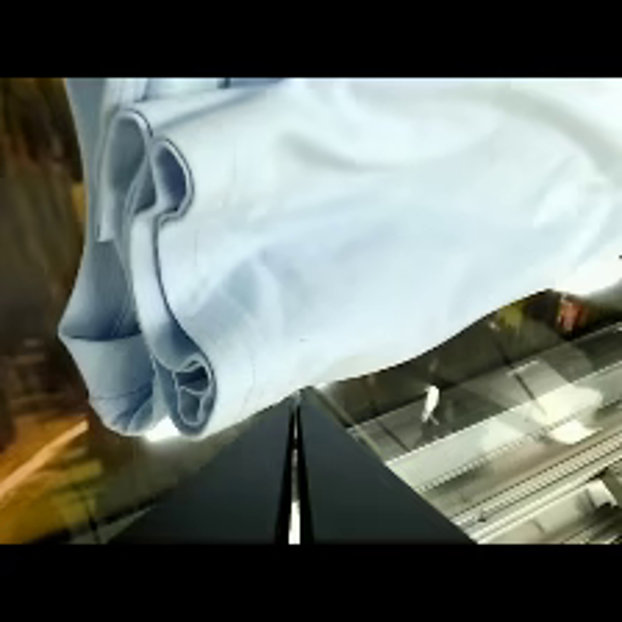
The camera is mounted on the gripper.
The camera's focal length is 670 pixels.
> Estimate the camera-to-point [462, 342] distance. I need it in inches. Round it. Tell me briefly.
I'd estimate 16 inches.
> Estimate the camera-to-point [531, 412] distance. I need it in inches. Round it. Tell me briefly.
I'd estimate 19 inches.
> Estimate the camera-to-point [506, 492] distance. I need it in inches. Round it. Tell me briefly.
I'd estimate 20 inches.
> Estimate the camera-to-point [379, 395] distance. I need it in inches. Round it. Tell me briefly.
I'd estimate 15 inches.
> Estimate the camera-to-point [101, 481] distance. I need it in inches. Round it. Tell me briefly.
I'd estimate 12 inches.
